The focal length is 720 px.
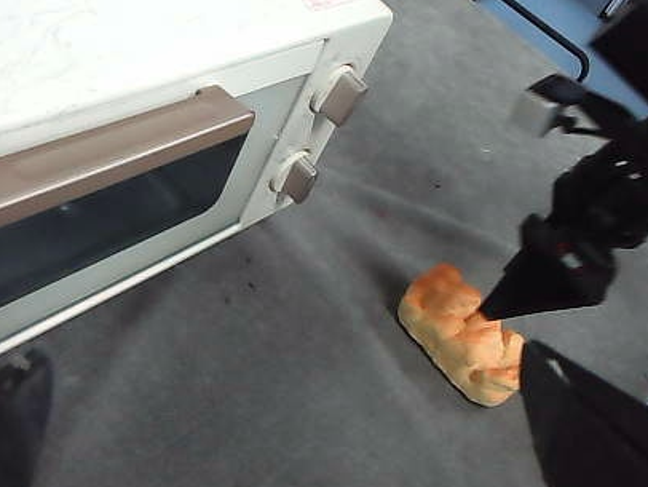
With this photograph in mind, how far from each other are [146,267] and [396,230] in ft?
0.798

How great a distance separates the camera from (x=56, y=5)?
311 mm

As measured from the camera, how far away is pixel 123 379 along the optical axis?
0.438m

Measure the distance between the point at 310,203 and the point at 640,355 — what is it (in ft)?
1.037

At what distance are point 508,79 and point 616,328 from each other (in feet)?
1.191

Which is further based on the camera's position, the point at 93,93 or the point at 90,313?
the point at 90,313

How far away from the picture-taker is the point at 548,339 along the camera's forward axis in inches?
24.38

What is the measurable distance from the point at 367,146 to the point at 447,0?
0.399 m

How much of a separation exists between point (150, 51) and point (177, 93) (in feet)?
0.071

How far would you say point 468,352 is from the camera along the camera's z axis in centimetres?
51.3

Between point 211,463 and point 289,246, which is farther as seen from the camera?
point 289,246

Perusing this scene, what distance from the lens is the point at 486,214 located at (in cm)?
69.4

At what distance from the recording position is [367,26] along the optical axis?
41.7 cm

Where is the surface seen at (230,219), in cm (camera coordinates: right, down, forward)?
(-6.5, -1.7, 50.1)

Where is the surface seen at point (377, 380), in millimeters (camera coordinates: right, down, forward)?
(37, 95, 517)

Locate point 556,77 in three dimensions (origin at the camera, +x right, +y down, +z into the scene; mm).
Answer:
(145, -104, 455)

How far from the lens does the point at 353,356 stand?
0.522 meters

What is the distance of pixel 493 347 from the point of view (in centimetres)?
51.2

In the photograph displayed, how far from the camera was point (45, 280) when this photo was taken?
0.377 metres

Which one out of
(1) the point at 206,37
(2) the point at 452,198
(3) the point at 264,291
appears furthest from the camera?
(2) the point at 452,198

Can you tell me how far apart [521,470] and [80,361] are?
305 mm

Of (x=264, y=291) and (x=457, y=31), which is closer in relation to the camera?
(x=264, y=291)

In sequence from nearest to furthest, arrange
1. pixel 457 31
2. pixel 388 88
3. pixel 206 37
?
pixel 206 37
pixel 388 88
pixel 457 31
